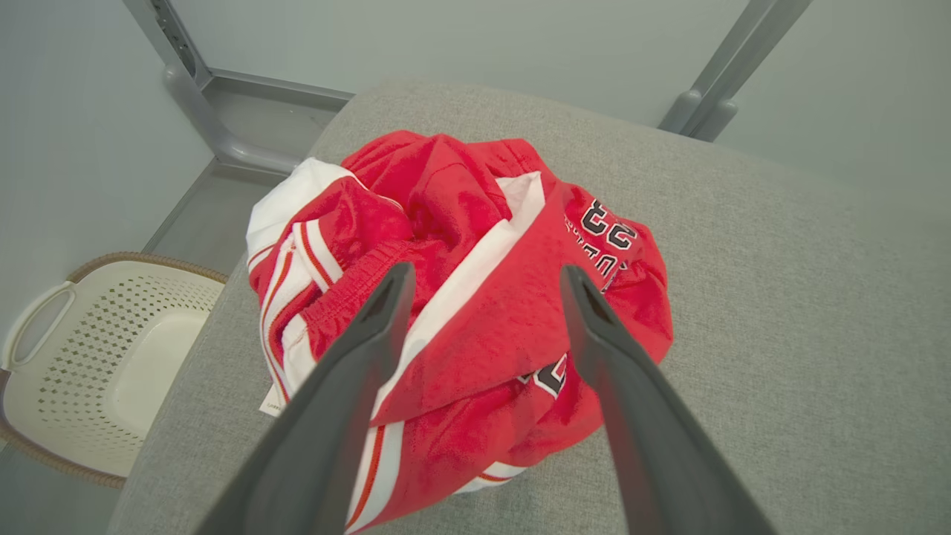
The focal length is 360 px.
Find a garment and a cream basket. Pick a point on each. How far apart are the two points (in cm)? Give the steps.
Garment: at (483, 328), depth ≈ 16.7 cm
Cream basket: at (97, 320), depth ≈ 49.1 cm
Difference across the image ≈ 54.7 cm
Depth difference = 49.1 − 16.7 = 32.4 cm
Total distance = √(difference across the image² + depth difference²) = √(54.7² + 32.4²) = 63.6 cm
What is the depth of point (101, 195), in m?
0.467
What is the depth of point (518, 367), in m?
0.170
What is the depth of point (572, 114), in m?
0.392
